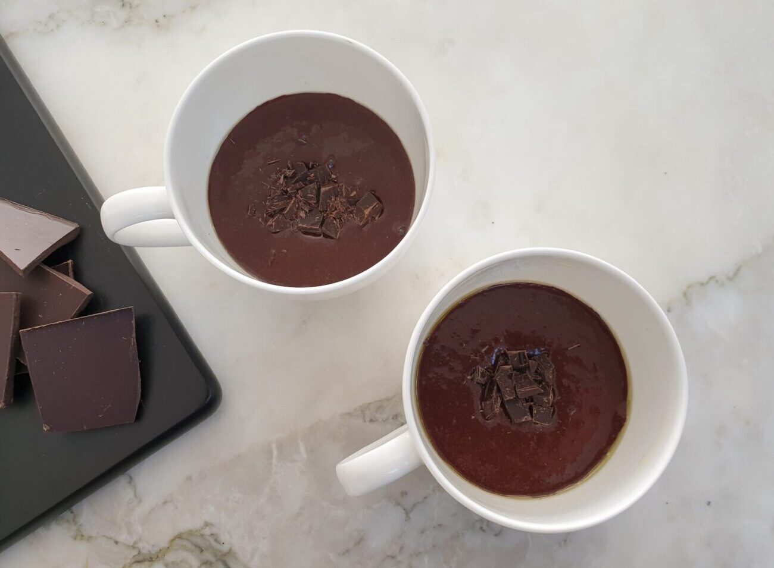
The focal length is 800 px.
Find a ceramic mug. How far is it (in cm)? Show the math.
Location: (633, 439)
Edge pixels: (348, 492), (676, 338)
Size in the image = sqrt((676 - 348)^2 + (492 - 338)^2) = 362 px
True size: about 11.4 cm
Distance = focal length * true size / size in the image = 800 * 11.4 / 362 = 25.2 cm
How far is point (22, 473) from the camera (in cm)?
30.2
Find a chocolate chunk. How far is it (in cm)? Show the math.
Location: (84, 371)
Edge pixels: (64, 431), (105, 312)
Size in the image = sqrt((105 - 64)^2 + (431 - 312)^2) = 126 px
True size: about 4.6 cm
Distance = focal length * true size / size in the image = 800 * 4.6 / 126 = 29.2 cm
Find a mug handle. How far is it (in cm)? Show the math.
Location: (141, 219)
Edge pixels: (102, 208), (190, 242)
Size in the image = sqrt((190 - 102)^2 + (242 - 208)^2) = 94 px
True size: about 3.1 cm
Distance = focal length * true size / size in the image = 800 * 3.1 / 94 = 26.4 cm
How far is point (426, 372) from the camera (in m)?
0.266
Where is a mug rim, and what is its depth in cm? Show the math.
Location: (665, 443)
Edge pixels: (423, 311), (660, 474)
Size in the image = sqrt((660 - 423)^2 + (474 - 311)^2) = 288 px
True size: about 8.7 cm
Distance = focal length * true size / size in the image = 800 * 8.7 / 288 = 24.2 cm
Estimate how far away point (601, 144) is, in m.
0.322
